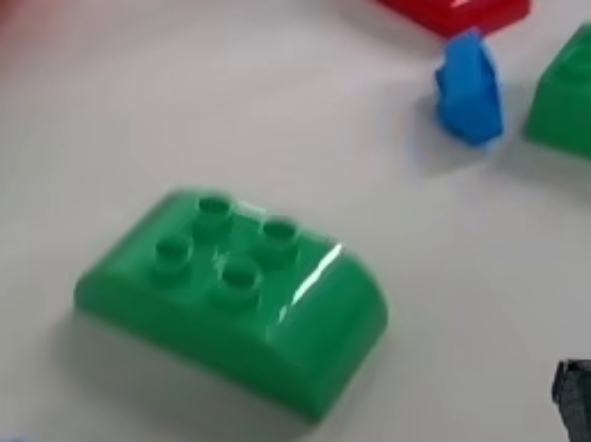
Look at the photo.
The scene depth at the spot at pixel (145, 289) is 0.182 m.
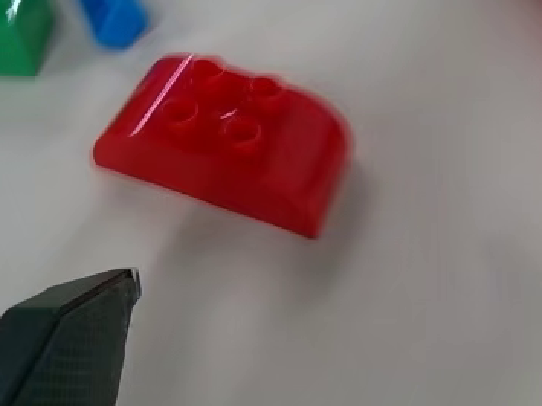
The scene depth at the spot at pixel (121, 49) is 0.193 m.
